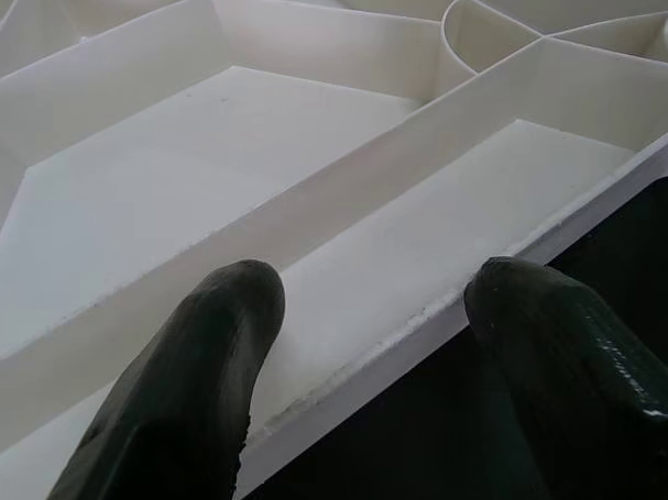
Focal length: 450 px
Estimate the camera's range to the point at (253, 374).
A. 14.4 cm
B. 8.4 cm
B

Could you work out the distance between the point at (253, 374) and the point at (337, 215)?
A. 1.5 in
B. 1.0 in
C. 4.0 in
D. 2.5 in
D

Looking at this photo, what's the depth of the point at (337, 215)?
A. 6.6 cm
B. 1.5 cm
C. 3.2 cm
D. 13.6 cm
D

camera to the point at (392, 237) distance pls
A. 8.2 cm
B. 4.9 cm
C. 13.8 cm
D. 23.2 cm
C

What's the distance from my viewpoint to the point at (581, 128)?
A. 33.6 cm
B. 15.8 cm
B

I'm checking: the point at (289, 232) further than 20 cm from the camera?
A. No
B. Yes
A

